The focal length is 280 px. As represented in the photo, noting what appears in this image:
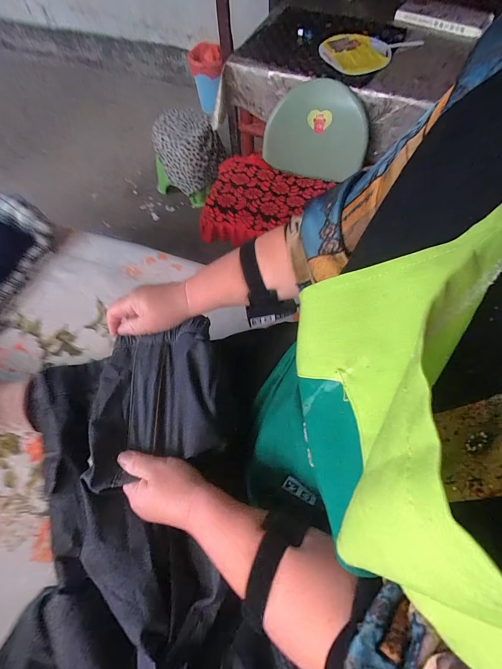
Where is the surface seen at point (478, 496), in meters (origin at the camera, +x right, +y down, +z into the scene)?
(0.093, 0.066, 0.115)

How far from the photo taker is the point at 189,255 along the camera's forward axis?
4.643 feet

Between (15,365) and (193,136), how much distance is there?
42.35 inches

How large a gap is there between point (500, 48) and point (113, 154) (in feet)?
6.021

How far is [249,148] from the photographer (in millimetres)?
1211

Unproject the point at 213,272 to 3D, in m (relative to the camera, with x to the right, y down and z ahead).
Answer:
(-0.046, -0.075, 0.341)

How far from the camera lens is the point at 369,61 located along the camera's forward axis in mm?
871

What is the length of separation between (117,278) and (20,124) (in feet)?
5.501

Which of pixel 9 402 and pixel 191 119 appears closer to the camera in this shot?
pixel 9 402

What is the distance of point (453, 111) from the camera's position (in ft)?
0.483

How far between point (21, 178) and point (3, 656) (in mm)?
1993

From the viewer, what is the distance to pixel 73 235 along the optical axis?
26.67 inches

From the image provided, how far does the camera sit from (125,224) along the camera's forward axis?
4.194 feet

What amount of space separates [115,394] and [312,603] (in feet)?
0.929

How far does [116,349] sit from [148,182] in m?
1.316

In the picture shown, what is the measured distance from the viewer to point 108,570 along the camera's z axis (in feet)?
0.932

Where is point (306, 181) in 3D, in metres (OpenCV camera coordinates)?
(0.174, -0.476, 0.874)

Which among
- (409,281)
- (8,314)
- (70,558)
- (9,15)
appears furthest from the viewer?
(9,15)

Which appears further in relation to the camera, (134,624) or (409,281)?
(134,624)

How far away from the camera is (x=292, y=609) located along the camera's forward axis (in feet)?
0.636

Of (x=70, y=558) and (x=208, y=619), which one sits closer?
(x=208, y=619)

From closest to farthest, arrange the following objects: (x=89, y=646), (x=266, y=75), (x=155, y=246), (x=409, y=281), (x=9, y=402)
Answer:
(x=409, y=281) → (x=89, y=646) → (x=9, y=402) → (x=266, y=75) → (x=155, y=246)

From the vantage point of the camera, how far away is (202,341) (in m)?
0.344
